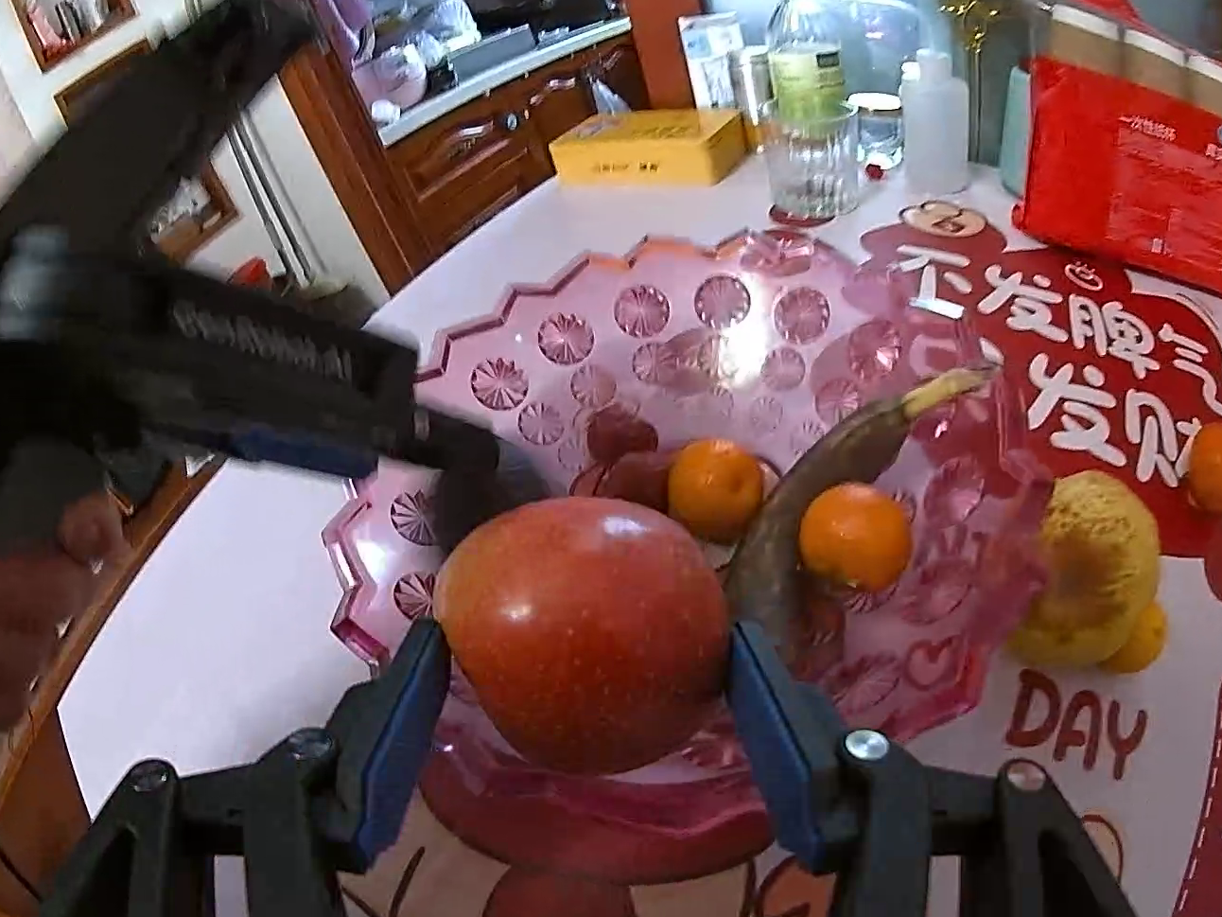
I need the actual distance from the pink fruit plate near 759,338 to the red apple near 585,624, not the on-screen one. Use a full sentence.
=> The Euclidean distance from the pink fruit plate near 759,338 to the red apple near 585,624 measures 0.223 m.
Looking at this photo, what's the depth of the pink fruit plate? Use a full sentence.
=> The depth of the pink fruit plate is 0.279 m.
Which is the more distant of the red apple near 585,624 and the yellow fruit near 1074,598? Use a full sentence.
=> Given the red apple near 585,624 and the yellow fruit near 1074,598, the farther one from the lens is the yellow fruit.
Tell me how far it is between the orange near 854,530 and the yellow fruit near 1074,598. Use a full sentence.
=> The distance of the orange near 854,530 from the yellow fruit near 1074,598 is about 0.083 m.
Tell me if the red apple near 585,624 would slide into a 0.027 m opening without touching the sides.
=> No.
